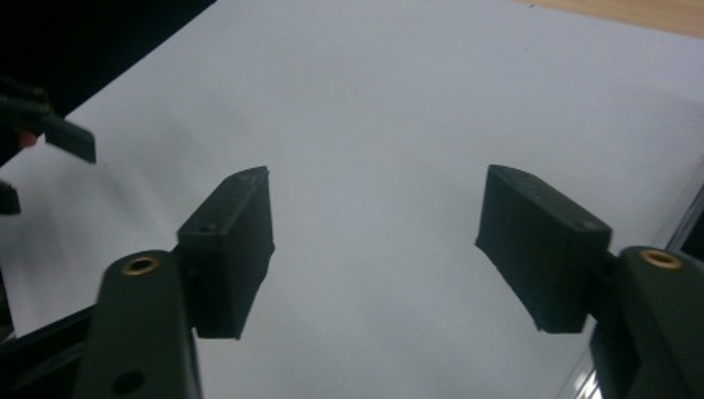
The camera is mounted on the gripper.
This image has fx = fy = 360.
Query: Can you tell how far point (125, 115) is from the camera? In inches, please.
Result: 16.6 in.
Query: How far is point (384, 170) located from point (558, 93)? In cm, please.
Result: 13.7 cm.
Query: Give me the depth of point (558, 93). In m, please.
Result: 0.259 m.
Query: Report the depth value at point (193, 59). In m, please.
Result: 0.449 m.
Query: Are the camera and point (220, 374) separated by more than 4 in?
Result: Yes.
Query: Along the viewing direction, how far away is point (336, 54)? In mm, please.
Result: 365 mm.
